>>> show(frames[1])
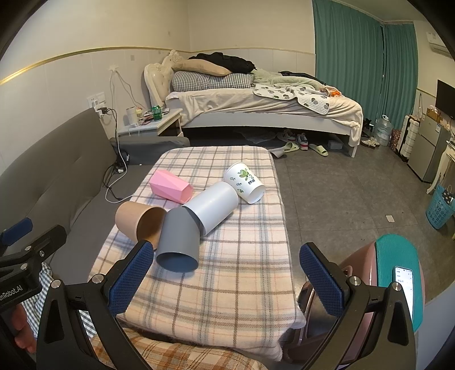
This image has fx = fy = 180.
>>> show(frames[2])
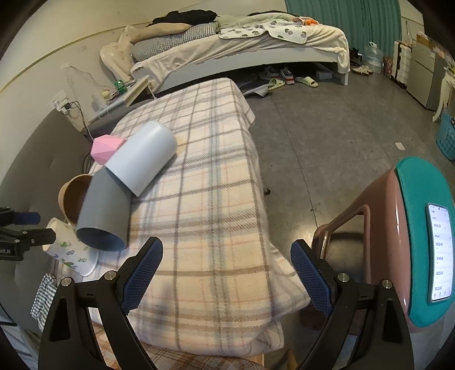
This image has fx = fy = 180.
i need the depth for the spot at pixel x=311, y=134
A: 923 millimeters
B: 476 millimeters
A
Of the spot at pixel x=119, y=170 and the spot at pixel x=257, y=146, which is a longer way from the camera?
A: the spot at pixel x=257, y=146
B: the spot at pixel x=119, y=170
A
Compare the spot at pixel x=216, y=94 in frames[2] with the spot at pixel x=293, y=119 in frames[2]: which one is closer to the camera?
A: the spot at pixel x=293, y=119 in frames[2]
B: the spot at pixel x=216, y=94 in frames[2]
B
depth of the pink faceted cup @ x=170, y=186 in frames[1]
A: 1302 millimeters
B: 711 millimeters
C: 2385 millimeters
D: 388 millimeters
D
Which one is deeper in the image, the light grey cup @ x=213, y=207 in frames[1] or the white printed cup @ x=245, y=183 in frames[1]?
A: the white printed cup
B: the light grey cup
A
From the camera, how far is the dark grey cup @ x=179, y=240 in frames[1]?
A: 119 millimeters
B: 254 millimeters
B
